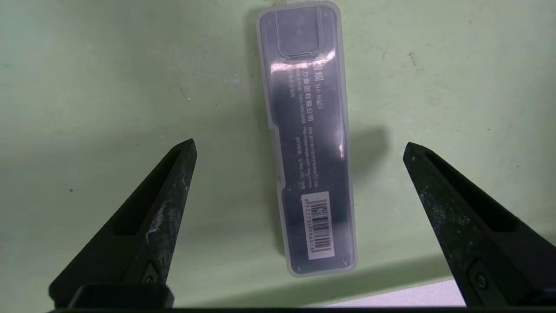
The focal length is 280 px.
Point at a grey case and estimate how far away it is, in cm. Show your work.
Location: (308, 143)
Endpoints: (274, 142), (348, 135)
Apparent span = √((348 − 274)² + (142 − 135)²) = 74 px
Real span ≈ 3.4 cm
Depth = focal length × real span / apparent span = 280 × 3.4 / 74 = 12.9 cm
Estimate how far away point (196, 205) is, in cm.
14.7
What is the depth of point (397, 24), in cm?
13.0
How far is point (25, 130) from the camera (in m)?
0.14
